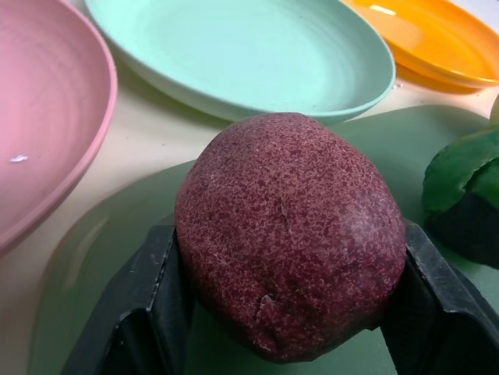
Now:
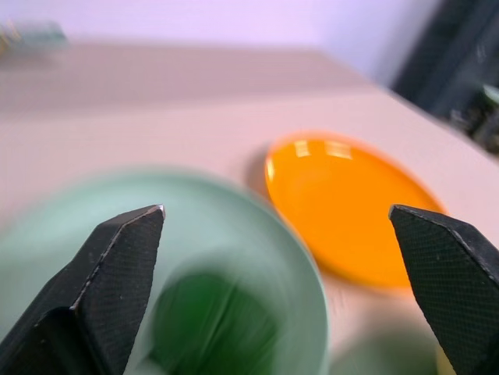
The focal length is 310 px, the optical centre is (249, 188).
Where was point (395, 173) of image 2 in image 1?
[455, 21]
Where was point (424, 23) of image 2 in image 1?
out of view
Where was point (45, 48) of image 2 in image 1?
out of view
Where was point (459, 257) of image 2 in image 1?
on the gripper
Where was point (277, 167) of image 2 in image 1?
out of view
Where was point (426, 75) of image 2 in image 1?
out of view
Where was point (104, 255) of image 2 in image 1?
on the gripper
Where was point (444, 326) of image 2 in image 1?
on the gripper
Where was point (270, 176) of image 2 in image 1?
out of view
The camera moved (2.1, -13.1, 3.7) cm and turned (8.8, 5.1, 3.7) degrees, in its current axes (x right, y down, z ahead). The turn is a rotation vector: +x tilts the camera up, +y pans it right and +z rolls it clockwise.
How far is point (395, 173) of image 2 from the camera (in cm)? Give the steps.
Same point in image 1: (455, 21)
Lens distortion: small
Corrected for the turn = (455, 21) rotated by (-8.8, -5.1, -3.7) degrees = (397, 74)
Disparity in y = 74 - 173 = -99 px
Pixels from centre = 74 - 188 = -114 px
Depth = (focal length · move down - pixels from centre · move ahead) / disparity = (310 · (-13.1) - (-114) · 3.7) / (-99) = (-4061 - (-421.8)) / (-99) = -3639.2 / (-99) = 36.8 cm
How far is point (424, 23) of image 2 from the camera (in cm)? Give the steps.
Same point in image 1: out of view, so can't triangulate
Depth by eye ≈ 91.5 cm
